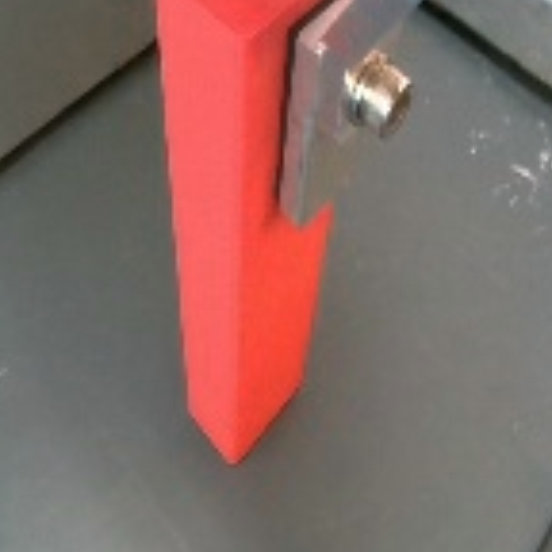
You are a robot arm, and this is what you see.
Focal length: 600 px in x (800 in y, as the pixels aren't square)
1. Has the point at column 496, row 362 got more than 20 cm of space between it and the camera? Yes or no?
yes
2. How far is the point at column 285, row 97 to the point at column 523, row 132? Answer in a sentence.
The distance from the point at column 285, row 97 to the point at column 523, row 132 is 22.3 cm.
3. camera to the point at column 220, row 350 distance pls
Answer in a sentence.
The picture puts the point at column 220, row 350 at a depth of 18.7 cm.
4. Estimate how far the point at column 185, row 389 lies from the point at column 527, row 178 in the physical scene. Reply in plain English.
Straight-line distance, the point at column 527, row 178 to the point at column 185, row 389: 18.2 cm.
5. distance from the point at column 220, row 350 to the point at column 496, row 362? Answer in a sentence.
The segment joining the point at column 220, row 350 and the point at column 496, row 362 has a length of 12.7 cm.
